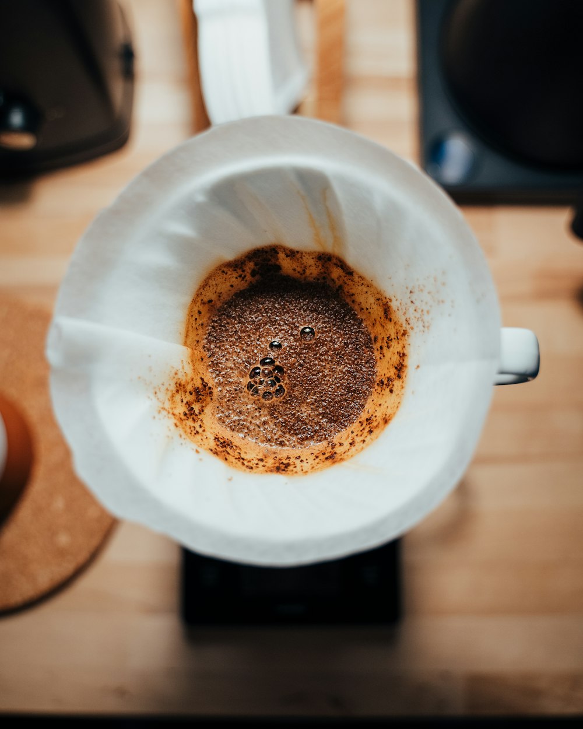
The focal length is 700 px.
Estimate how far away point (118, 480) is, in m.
0.21
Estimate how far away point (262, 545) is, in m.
0.21
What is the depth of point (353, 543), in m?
0.21
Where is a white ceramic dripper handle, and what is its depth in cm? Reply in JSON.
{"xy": [517, 356], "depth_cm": 21.5}
